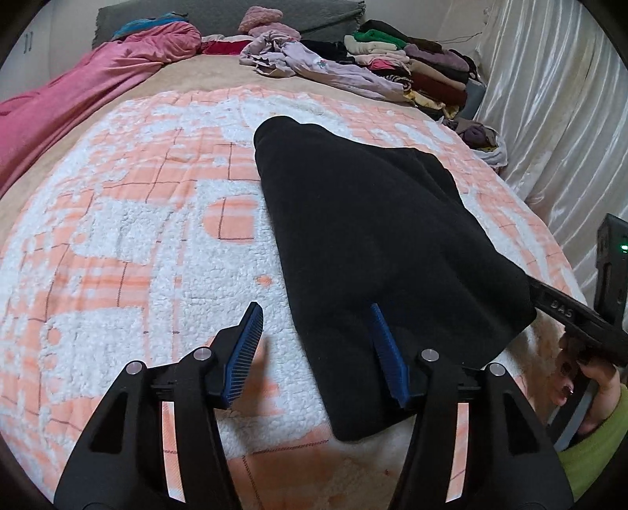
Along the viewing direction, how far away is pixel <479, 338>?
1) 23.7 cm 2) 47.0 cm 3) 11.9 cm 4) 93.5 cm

3) 11.9 cm

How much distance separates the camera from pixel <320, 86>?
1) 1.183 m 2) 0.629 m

2) 0.629 m

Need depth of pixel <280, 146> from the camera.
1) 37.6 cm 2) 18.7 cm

2) 18.7 cm

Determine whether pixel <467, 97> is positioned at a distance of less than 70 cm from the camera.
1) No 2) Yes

1) No

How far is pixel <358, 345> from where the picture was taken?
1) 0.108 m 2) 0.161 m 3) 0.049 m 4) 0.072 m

1) 0.108 m

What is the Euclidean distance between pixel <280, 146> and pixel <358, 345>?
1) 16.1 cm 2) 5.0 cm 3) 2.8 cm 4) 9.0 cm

1) 16.1 cm

